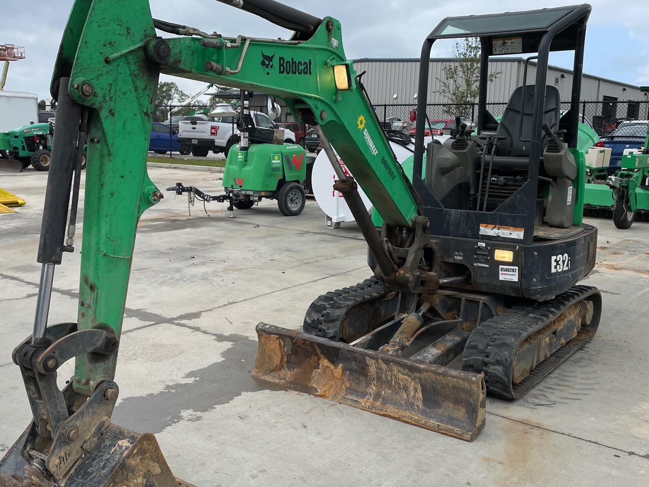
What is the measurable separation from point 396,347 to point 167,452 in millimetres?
1834

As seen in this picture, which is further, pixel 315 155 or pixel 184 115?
pixel 184 115

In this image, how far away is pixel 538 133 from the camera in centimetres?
503

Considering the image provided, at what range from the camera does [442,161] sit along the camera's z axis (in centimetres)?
573

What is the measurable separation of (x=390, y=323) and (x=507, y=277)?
986 mm

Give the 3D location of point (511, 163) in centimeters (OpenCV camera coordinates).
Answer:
(145, -62, 571)

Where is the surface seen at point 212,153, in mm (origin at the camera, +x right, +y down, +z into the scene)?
(-5190, -4172, 33371)

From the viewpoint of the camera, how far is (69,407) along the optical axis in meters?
3.04

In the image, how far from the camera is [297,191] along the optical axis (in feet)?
45.7

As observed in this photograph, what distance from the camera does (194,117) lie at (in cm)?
3144

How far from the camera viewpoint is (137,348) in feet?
19.0

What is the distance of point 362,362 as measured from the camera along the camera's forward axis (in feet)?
15.6

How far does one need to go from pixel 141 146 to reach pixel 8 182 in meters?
17.6

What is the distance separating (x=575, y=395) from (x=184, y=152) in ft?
90.4

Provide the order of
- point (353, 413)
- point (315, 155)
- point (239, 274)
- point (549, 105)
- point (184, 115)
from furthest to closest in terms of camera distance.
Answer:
point (184, 115)
point (315, 155)
point (239, 274)
point (549, 105)
point (353, 413)

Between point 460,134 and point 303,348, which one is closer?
point 303,348

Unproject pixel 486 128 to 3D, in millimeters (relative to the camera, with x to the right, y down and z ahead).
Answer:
(1468, -1044, 6631)

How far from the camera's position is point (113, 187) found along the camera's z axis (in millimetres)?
3047

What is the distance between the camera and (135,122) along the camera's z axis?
311 centimetres

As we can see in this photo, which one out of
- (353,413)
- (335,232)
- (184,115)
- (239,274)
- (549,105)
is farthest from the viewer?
(184,115)

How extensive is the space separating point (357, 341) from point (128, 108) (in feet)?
9.64

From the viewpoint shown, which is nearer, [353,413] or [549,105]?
[353,413]

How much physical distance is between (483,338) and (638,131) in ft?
59.8
